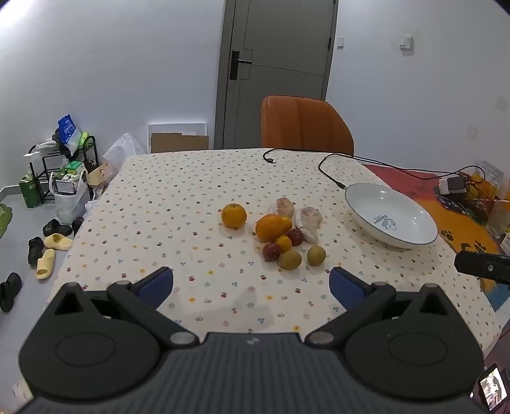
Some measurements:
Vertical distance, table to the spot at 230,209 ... 29 millimetres.
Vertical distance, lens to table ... 228 millimetres.
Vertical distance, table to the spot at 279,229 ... 25 millimetres.
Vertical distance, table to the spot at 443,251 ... 0 millimetres.
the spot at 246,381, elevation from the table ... 172 millimetres.
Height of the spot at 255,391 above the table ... 173 millimetres.
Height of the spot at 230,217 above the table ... 20 millimetres.
